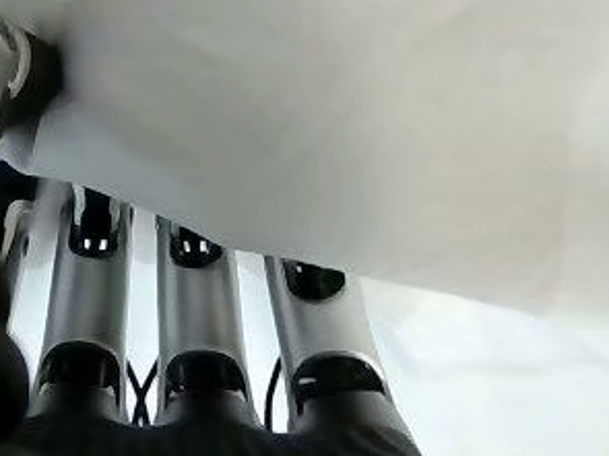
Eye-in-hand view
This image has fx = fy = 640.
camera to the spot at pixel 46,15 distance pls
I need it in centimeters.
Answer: 11.9 centimeters or so.
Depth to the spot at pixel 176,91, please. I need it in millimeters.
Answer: Maybe 123 millimeters.
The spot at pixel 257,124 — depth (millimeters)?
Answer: About 128 millimeters.
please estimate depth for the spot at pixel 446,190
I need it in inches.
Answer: It's 5.8 inches away.
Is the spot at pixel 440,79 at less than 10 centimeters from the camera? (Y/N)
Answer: N
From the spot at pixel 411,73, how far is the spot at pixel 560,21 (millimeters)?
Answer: Somewhere around 29 millimeters.
